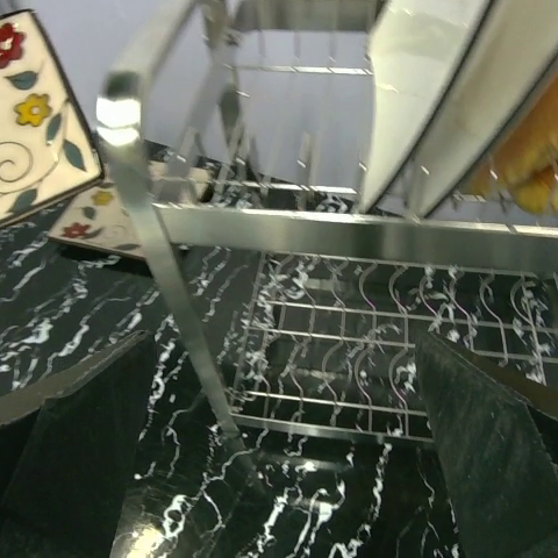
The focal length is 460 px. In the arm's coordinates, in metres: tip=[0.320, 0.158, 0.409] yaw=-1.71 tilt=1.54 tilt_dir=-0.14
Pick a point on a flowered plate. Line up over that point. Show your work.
Flowered plate: pixel (4, 148)
Spot straight below the gripper: (308, 546)
Error right in the image: about -0.253 m
Error up in the image: about 0.262 m
Image right, in the arm's axes = (cos(yaw), sin(yaw)) = (cos(-1.71), sin(-1.71)) = (-0.139, -0.990)
Image up, in the arm's axes = (-sin(yaw), cos(yaw)) = (0.990, -0.139)
Move = error right * image right + error up * image up = -0.253 * (-0.139, -0.990) + 0.262 * (0.990, -0.139) = (0.295, 0.214) m
Target = tip + move = (0.320, 0.158) + (0.295, 0.214) = (0.615, 0.372) m
Distance to move = sqrt(0.295^2 + 0.214^2) = 0.364 m
Already lined up (within 0.02 m)? 0.364 >= 0.02, so no
